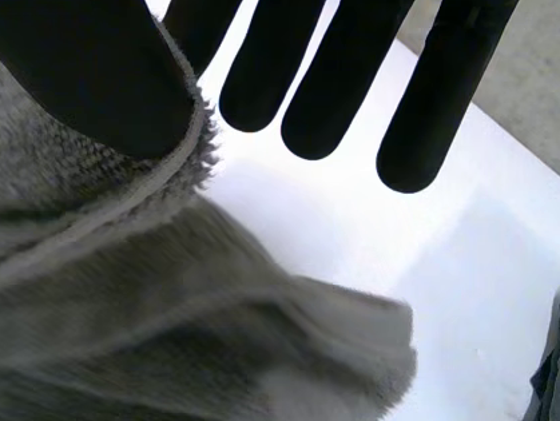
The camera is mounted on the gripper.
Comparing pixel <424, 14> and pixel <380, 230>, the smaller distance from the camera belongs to pixel <380, 230>.
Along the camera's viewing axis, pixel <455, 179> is 18.2 in out.
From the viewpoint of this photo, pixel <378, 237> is 14.1 in away.
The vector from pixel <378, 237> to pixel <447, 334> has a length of 2.9 in.
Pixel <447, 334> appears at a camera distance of 13.1 in.
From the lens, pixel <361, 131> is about 16.9 in away.
